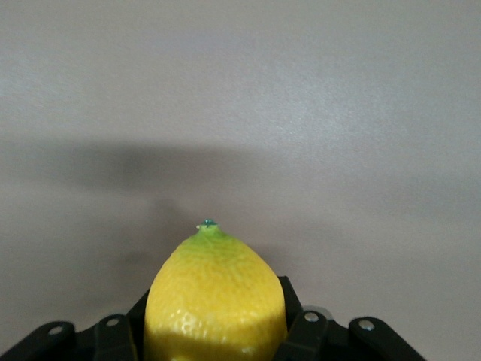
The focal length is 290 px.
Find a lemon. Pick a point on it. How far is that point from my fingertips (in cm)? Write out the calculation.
Where the fingertips would meet: pixel (223, 287), depth ≈ 16.4 cm
Lemon: pixel (216, 307), depth ≈ 10.1 cm
Forward = object depth − fingertip depth = 10.1 − 16.4 = -6.3 cm
Right of the fingertips ≈ 0.2 cm
Down from the fingertips ≈ -1.6 cm
Total distance = √(forward² + right² + down²) = √((-6.3)² + 0.2² + (-1.6)²) = 6.5 cm
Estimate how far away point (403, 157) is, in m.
0.20
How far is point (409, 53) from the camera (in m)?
0.20
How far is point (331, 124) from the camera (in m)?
0.20
